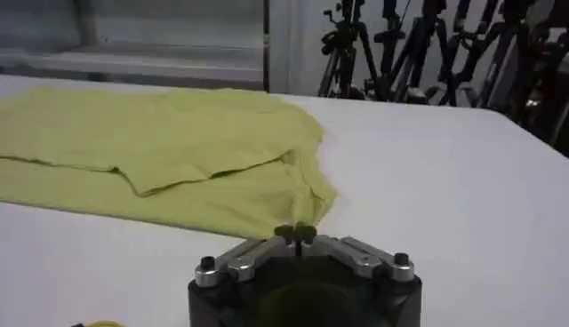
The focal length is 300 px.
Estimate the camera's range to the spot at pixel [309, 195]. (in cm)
26.7
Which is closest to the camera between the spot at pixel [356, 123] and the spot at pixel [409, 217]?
spot at pixel [409, 217]
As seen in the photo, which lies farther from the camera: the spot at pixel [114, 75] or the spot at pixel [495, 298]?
spot at pixel [114, 75]
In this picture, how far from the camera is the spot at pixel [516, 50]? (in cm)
100.6
